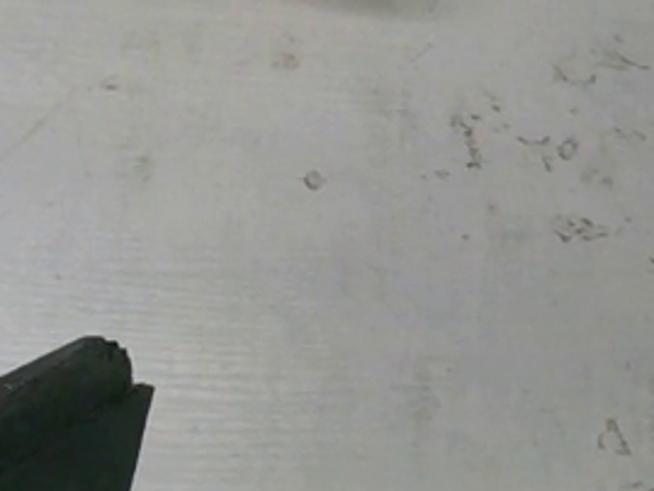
[request] Roughly how far is the surface at [509, 15] from the surface at [217, 229] in the actual scene? In inches, please. Return JSON.
[reply] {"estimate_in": 5.7}
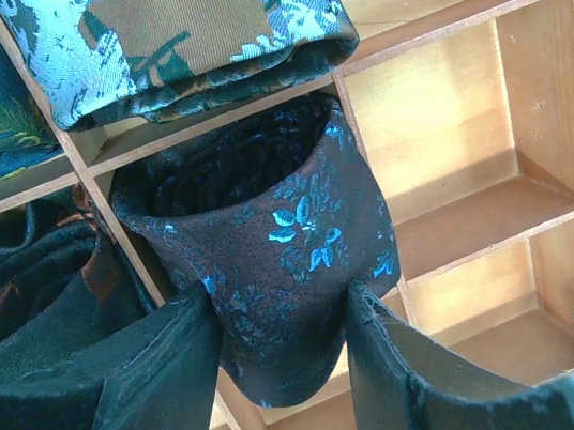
[request] Roughly how far is the surface at [3, 0] from the surface at [186, 75] in the actual scene? In inches, please. Return JSON.
[reply] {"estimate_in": 2.0}
